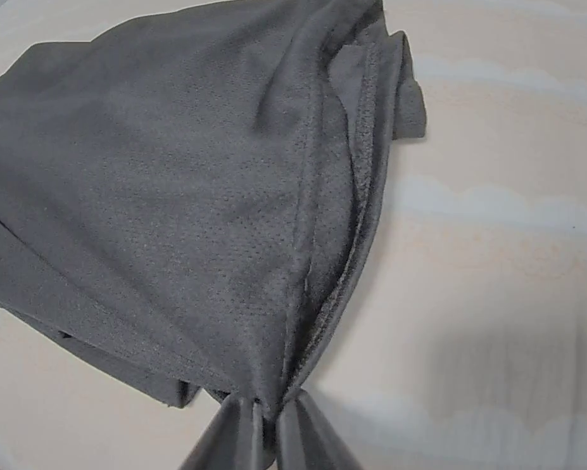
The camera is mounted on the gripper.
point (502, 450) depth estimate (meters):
0.074
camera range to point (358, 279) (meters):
0.099
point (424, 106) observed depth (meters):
0.127
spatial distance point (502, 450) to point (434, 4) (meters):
0.220
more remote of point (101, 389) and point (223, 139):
point (223, 139)
